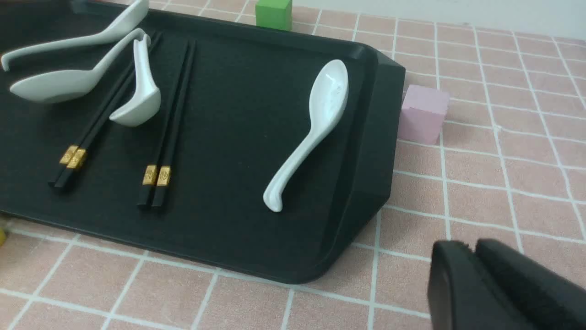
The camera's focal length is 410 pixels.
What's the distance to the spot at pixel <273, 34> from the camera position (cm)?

46.0 cm

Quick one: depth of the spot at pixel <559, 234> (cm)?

30.7 cm

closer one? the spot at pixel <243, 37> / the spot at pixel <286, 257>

The spot at pixel <286, 257>

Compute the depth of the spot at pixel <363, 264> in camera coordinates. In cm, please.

27.9 cm

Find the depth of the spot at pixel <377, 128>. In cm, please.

33.3 cm

